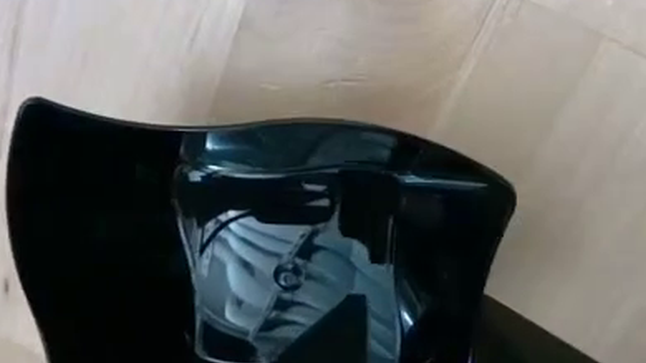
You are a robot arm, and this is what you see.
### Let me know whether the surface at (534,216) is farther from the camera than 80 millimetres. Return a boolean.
true

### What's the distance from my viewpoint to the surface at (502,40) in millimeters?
I'd say 108 millimetres.

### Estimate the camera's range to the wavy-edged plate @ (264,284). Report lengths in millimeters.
Maybe 108 millimetres.

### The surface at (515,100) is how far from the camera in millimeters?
I'd estimate 110 millimetres.

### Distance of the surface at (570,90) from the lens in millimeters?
Looks like 107 millimetres.

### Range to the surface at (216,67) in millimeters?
I'd say 122 millimetres.

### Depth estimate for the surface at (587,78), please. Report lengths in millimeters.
Approximately 106 millimetres.

